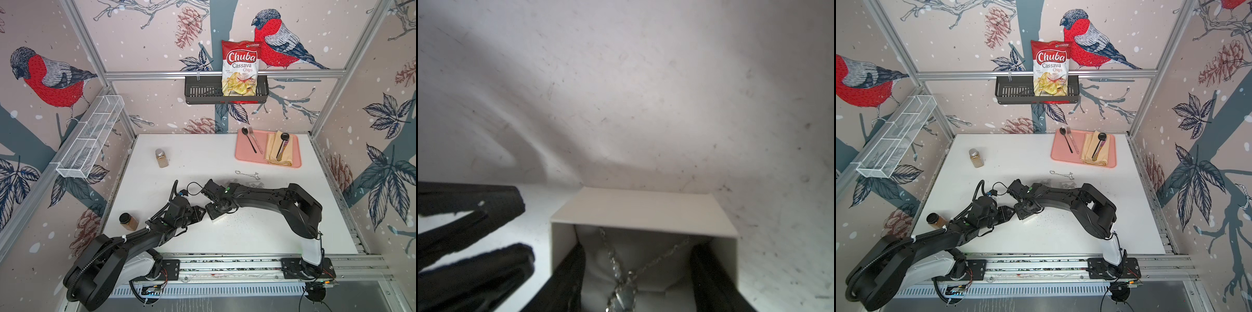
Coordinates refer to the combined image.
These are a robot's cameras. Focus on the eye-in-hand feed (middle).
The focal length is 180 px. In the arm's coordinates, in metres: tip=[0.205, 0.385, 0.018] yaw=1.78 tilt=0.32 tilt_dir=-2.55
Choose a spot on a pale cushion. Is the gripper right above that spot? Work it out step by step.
Pale cushion: at (662, 281)
Where the gripper would land: (639, 253)
Offset right in the image ≈ 0.012 m
Offset up in the image ≈ -0.011 m
Image right, in the arm's axes = (cos(yaw), sin(yaw)) = (cos(1.78), sin(1.78)) = (-0.208, 0.978)
Image up, in the arm's axes = (-sin(yaw), cos(yaw)) = (-0.978, -0.208)
Move = offset right × image right + offset up × image up = 0.012 × (-0.208, 0.978) + (-0.011) × (-0.978, -0.208) = (0.008, 0.014) m
New position = tip + move = (0.205, 0.385) + (0.008, 0.014) = (0.213, 0.399) m
Length of the move = √(0.008² + 0.014²) = 0.016 m
Lined up (within 0.02 m)? 0.016 < 0.02, so yes
